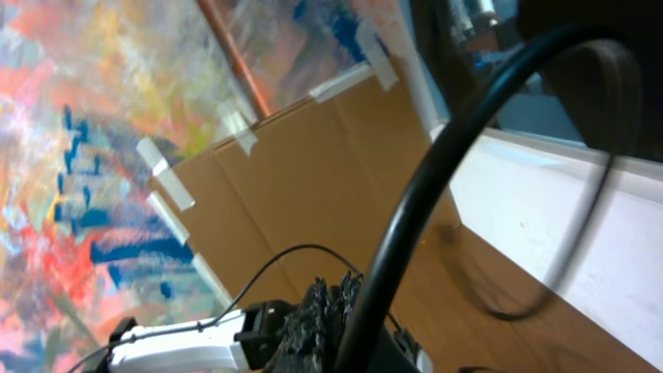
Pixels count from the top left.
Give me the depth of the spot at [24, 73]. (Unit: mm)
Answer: 882 mm
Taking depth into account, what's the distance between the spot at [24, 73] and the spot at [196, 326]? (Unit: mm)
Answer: 900 mm
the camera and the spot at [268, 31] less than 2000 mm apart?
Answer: Yes
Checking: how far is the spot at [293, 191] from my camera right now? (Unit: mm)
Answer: 1050 mm
